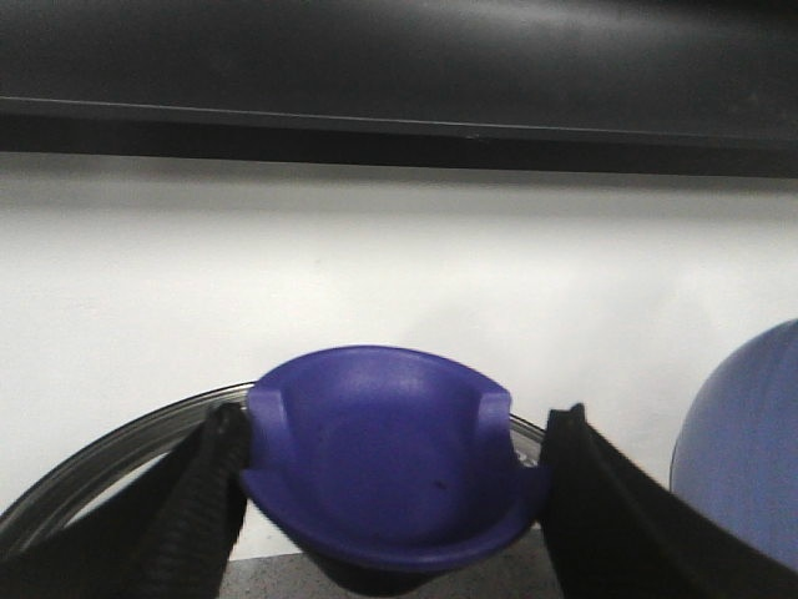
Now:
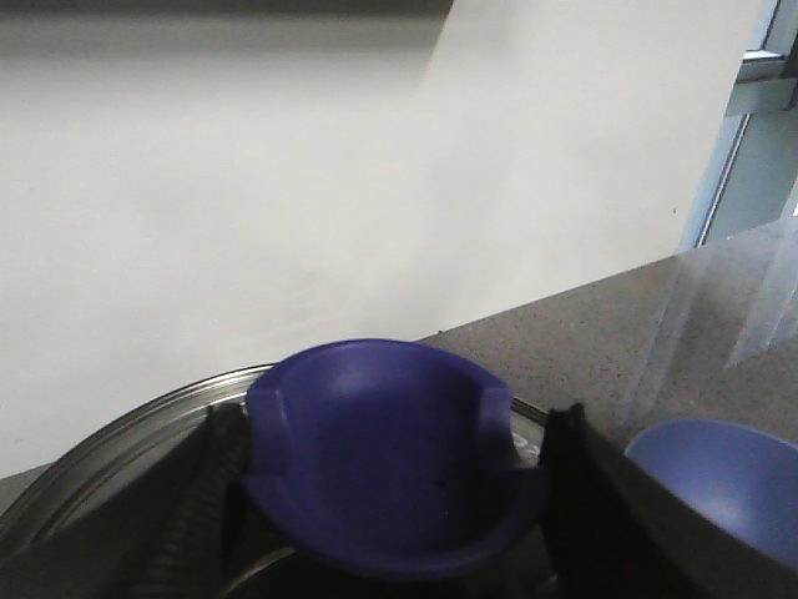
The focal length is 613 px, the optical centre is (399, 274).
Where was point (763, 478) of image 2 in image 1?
out of view
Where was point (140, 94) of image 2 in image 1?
[567, 252]
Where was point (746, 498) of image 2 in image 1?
out of view
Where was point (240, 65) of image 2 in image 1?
[646, 234]
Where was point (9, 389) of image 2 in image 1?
hidden
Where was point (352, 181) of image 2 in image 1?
[715, 338]
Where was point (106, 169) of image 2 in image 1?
[527, 307]
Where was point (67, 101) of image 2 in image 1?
[517, 255]
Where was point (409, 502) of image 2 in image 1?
moved
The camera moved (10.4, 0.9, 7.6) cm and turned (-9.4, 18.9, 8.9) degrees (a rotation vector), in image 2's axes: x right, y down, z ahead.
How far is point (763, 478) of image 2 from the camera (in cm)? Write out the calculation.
In image 1: out of view, so can't triangulate
Depth by eye ≈ 38.4 cm
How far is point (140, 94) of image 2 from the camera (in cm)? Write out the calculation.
In image 1: (567, 252)
Lens distortion: small
With the camera's turn undone = (567, 252) rotated by (9.4, -18.9, -8.9) degrees = (349, 142)
Parallax in x = 349 - 140 = 209 px
Pixels from centre = 349 - 399 = -50 px
Depth = (focal length · move right - pixels from centre · move ahead) / parallax = (613 · 10.4 - (-50) · 7.6) / 209 = (6375.2 - (-380)) / 209 = 6755.2 / 209 = 32.3 cm
